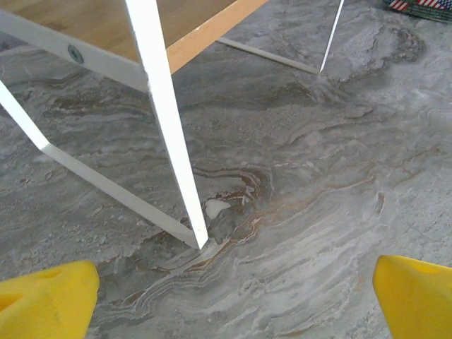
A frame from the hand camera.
<question>Does pointing the jaws straight at the white shelf leg located at (143, 12) require an upward or a downward shift in the gripper camera image? Reply in plain English.</question>
<answer>Head up to aim at the white shelf leg located at (143, 12).</answer>
<question>From where this photo was taken, how far away is the white shelf leg located at (143, 12)? No need to be exact. Reply in plain English.</question>
<answer>8 cm or so.</answer>
<question>Sideways move to line up with the white shelf leg located at (143, 12), please. No need to be exact. Reply in plain English.</question>
<answer>My estimate is 3 cm to the left.</answer>
